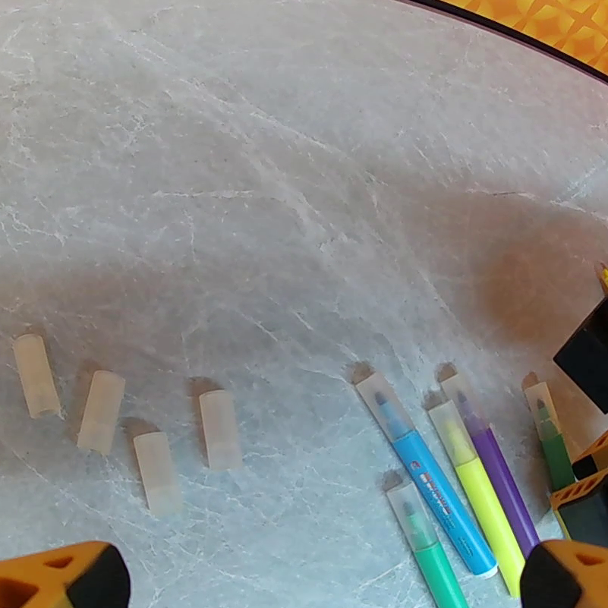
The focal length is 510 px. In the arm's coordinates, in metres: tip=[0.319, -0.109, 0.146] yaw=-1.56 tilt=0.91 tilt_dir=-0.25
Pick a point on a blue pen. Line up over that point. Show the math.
Blue pen: pixel (411, 448)
Spot straight below the gripper: (188, 529)
Gap right in the picture: about 0.108 m
Gap up in the picture: about 0.040 m
Picture right, in the arm's axes = (cos(yaw), sin(yaw)) = (cos(-1.56), sin(-1.56)) = (0.011, -1.000)
Picture up, in the arm's axes = (-sin(yaw), cos(yaw)) = (1.000, 0.011)
Move = gap right * picture right + gap up * picture up = 0.108 * (0.011, -1.000) + 0.040 * (1.000, 0.011) = (0.041, -0.108) m
Target = tip + move = (0.319, -0.109) + (0.041, -0.108) = (0.360, -0.217) m
Distance to move = sqrt(0.041^2 + (-0.108)^2) = 0.116 m
Lined up to begin with (within 0.02 m)? 0.116 >= 0.02, so no
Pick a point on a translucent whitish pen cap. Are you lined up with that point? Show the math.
Translucent whitish pen cap: pixel (373, 389)
Spot straight below the gripper: (188, 529)
Gap right in the picture: about 0.091 m
Gap up in the picture: about 0.072 m
Picture right, in the arm's axes = (cos(yaw), sin(yaw)) = (cos(-1.56), sin(-1.56)) = (0.011, -1.000)
Picture up, in the arm's axes = (-sin(yaw), cos(yaw)) = (1.000, 0.011)
Move = gap right * picture right + gap up * picture up = 0.091 * (0.011, -1.000) + 0.072 * (1.000, 0.011) = (0.073, -0.090) m
Target = tip + move = (0.319, -0.109) + (0.073, -0.090) = (0.392, -0.199) m
Distance to move = sqrt(0.073^2 + (-0.090)^2) = 0.116 m
Lined up (within 0.02 m)? 0.116 >= 0.02, so no
